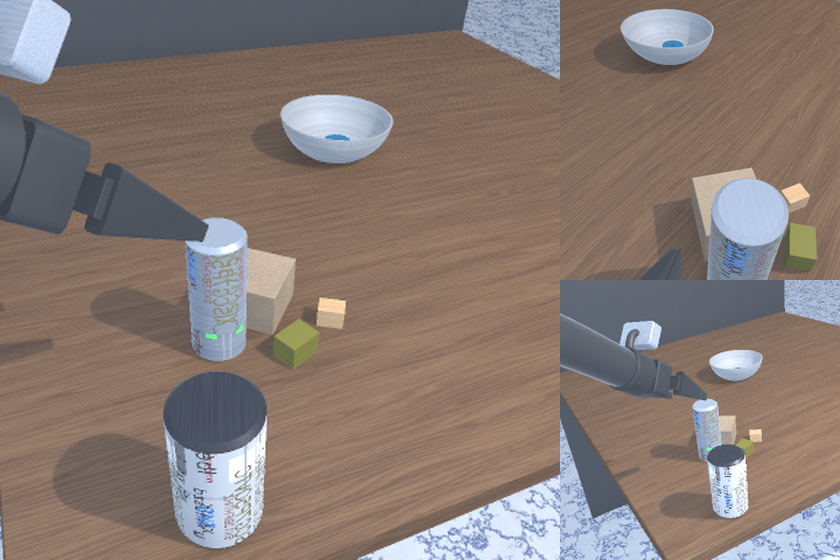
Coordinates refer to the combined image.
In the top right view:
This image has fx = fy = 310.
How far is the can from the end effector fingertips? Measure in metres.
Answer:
0.059 m
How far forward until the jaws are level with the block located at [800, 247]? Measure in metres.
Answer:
0.168 m
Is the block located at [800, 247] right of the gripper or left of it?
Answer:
right
